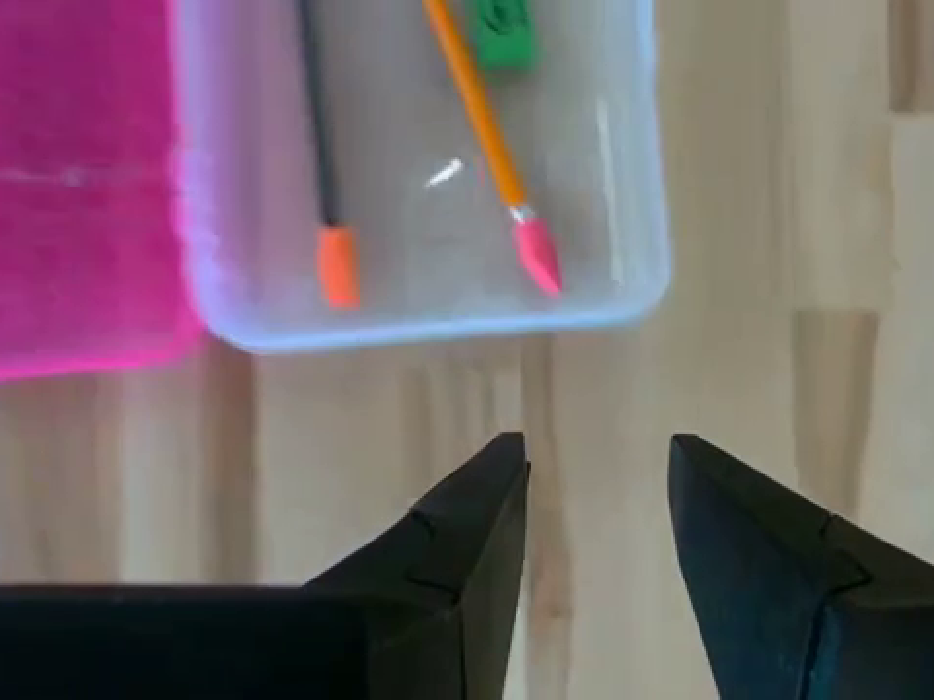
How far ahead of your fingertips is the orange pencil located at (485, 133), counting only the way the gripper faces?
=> Approx. 0.120 m
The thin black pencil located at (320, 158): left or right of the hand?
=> Left
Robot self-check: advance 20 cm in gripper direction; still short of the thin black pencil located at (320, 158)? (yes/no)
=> No
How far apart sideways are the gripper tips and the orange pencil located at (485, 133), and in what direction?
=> Left 0.032 m
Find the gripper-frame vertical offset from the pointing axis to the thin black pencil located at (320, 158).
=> Up 0.046 m
